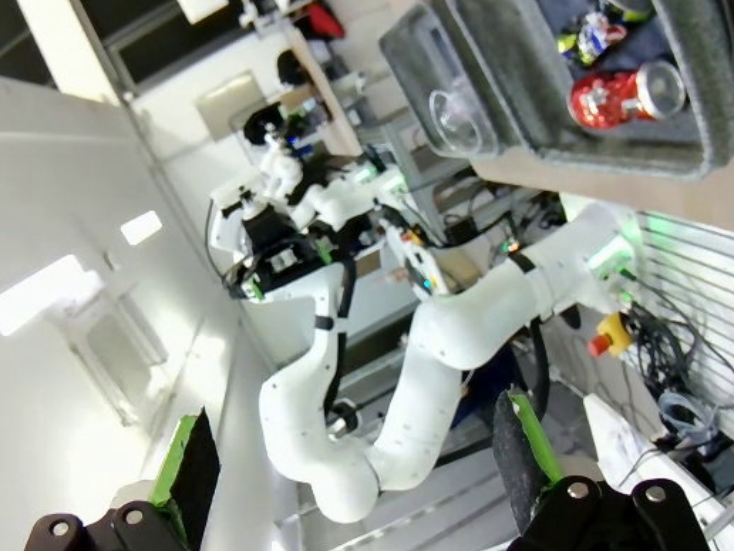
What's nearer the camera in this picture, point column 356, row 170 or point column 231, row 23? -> Point column 356, row 170
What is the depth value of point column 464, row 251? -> 9.0 feet
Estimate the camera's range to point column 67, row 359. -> 7.7 feet
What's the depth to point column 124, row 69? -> 17.2 feet
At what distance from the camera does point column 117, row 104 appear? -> 17.2 feet
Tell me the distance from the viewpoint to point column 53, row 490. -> 5.7 feet
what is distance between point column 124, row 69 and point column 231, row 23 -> 4.5 feet
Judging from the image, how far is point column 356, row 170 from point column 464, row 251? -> 2.4 feet
